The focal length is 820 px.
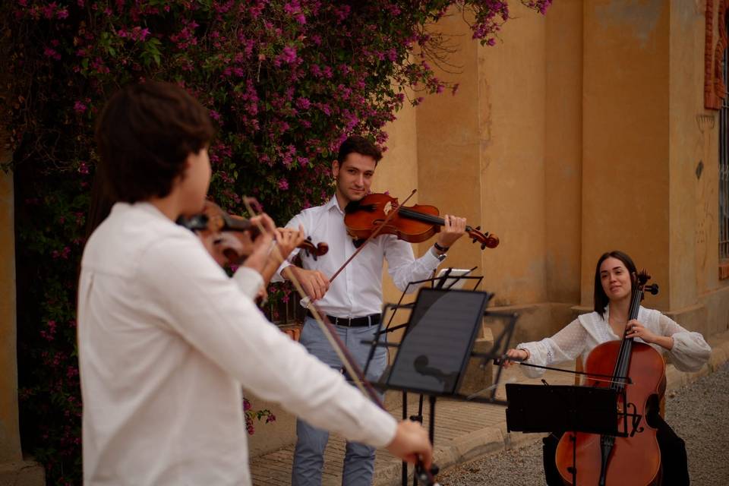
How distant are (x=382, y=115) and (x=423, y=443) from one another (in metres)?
3.50

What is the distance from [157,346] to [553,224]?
7948 millimetres

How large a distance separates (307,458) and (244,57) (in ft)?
6.42

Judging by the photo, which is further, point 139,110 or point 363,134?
point 363,134

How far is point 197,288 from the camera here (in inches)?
65.3

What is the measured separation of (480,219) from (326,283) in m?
4.12

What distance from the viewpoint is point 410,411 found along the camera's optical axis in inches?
250

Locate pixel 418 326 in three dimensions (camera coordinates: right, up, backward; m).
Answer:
(0.17, -0.26, -2.57)

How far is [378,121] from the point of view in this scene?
16.6 ft

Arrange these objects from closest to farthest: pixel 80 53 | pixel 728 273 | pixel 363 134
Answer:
pixel 80 53, pixel 363 134, pixel 728 273

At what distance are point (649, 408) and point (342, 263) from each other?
1653mm

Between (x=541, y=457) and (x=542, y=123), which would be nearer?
(x=541, y=457)

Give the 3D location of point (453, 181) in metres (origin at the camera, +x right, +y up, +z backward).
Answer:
(0.84, 0.58, -7.78)

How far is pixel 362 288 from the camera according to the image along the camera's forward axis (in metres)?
4.18

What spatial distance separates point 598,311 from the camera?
4.61m

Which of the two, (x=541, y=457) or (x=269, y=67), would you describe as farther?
(x=541, y=457)

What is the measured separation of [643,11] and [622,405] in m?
5.86

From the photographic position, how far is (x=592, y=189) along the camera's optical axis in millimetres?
8945

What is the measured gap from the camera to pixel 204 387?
1.80 metres

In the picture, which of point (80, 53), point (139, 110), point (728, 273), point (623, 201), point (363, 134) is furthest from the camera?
point (728, 273)

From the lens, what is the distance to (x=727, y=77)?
35.6 feet

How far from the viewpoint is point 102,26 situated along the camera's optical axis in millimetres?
3633

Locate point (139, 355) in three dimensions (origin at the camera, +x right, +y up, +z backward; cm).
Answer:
(-48, -24, -176)
